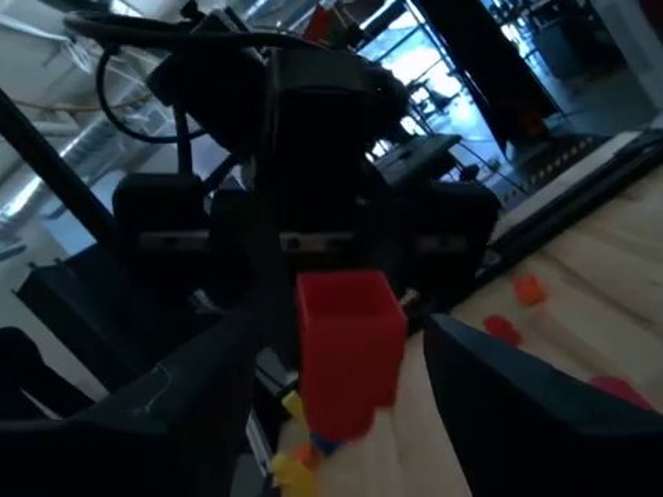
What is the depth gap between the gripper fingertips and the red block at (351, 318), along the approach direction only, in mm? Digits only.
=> 22
